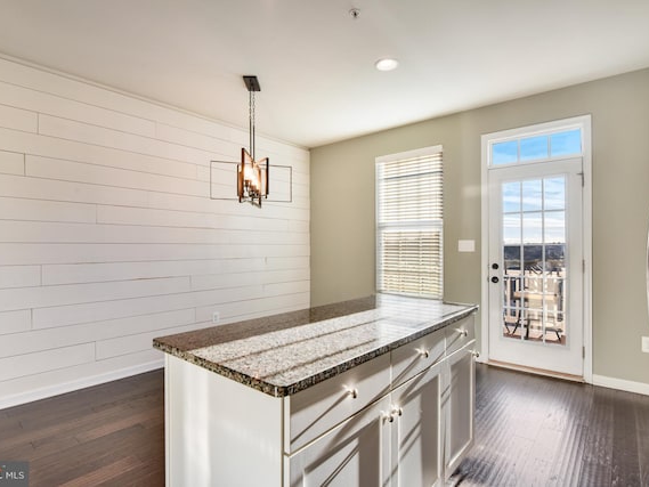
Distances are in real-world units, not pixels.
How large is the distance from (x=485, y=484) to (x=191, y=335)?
172 centimetres

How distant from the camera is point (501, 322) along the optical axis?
12.3 ft

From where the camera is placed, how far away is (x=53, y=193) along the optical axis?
9.58ft

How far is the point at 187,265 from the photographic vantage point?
12.6 ft

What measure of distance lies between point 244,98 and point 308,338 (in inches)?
113

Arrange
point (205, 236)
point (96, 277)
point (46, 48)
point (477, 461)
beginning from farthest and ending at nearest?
point (205, 236)
point (96, 277)
point (46, 48)
point (477, 461)

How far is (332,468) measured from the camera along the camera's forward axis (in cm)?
113

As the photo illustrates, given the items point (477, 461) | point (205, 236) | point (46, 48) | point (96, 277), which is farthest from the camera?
point (205, 236)

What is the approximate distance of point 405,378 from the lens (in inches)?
58.7

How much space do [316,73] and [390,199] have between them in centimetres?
202

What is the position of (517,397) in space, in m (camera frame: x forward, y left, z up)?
(3.00, -1.57, -1.26)

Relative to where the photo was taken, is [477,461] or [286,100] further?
[286,100]

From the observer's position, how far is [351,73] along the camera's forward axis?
308 centimetres

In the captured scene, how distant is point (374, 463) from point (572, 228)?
305cm

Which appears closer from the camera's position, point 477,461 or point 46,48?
point 477,461

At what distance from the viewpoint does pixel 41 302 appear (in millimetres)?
2852

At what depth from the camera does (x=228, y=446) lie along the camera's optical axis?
1.16 meters

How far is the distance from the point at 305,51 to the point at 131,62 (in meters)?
1.39

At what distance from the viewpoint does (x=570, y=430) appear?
2.47 meters

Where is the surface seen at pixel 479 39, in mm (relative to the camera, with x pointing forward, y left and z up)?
(2584, -1094, 1444)

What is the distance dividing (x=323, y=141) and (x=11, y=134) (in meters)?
3.41

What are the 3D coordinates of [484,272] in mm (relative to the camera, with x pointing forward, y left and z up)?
(3825, -1667, -297)

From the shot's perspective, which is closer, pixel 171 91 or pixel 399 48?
pixel 399 48
